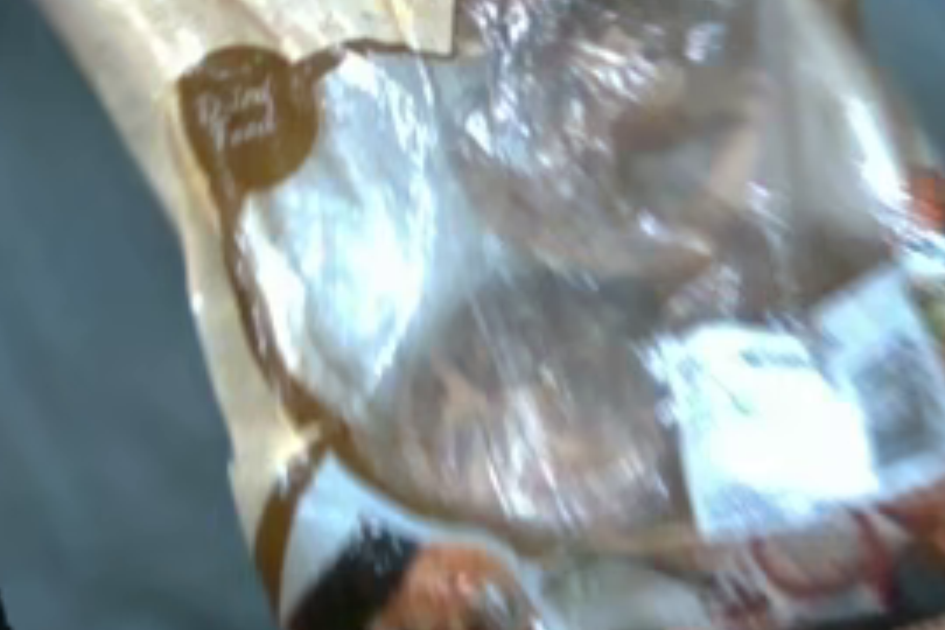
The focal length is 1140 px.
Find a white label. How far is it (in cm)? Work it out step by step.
Pixel: (778, 463)
Opposite edges: (685, 444), (846, 398)
Span in pixels = sqrt((846 - 685)**2 + (444 - 398)**2) = 167 px
Physical span ~ 2.7 cm
Depth = focal length * physical span / span in pixels = 1140 * 2.7 / 167 = 18.4 cm
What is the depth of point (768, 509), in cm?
19.0
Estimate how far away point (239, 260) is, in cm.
19.0
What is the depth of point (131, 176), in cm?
19.5
